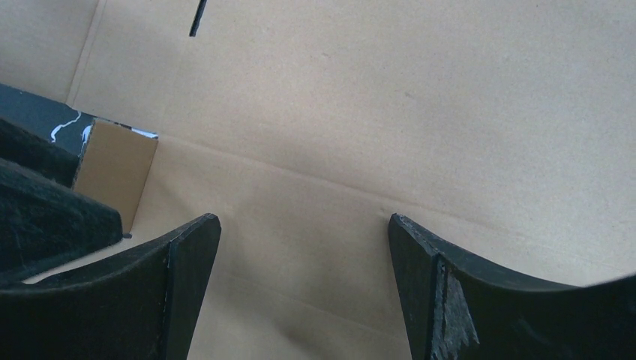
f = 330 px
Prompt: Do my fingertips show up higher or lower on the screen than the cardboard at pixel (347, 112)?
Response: lower

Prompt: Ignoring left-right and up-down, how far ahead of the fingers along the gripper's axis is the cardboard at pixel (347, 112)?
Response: 0.050 meters

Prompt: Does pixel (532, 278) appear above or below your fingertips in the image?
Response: below

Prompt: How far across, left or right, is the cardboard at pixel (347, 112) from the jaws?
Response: 0.023 meters to the right

